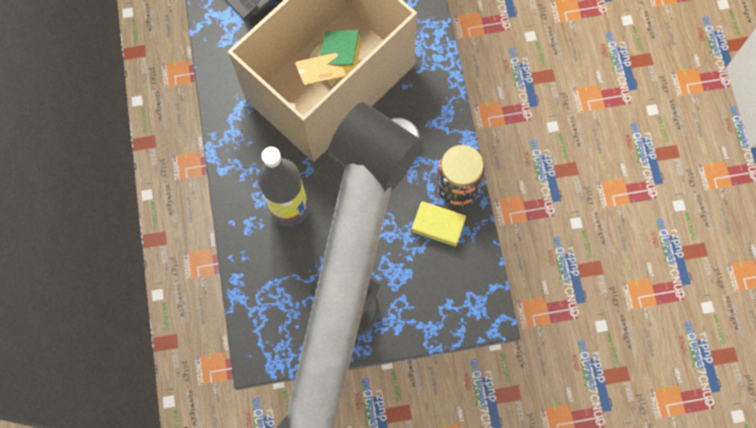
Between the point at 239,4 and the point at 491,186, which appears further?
the point at 491,186

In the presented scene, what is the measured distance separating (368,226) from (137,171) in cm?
184.1

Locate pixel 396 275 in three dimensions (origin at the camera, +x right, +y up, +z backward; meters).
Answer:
(0.036, -0.121, -1.862)

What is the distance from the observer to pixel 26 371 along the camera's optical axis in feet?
5.640

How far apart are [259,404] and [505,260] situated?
0.825 meters

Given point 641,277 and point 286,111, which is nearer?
point 286,111

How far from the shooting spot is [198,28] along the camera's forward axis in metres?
2.029

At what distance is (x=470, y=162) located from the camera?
70.62 inches

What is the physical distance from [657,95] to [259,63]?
1.534 metres

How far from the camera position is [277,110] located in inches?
71.73

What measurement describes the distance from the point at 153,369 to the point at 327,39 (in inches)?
49.47

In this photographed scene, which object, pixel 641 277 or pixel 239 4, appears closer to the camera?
pixel 239 4

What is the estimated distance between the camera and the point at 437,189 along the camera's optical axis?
190.6 centimetres

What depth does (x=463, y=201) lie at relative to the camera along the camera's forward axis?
1868 mm

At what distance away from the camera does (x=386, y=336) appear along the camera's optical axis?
5.995 feet

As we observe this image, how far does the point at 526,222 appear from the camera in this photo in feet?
9.338

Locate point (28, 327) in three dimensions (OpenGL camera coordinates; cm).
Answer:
(-65.0, -21.1, -176.6)
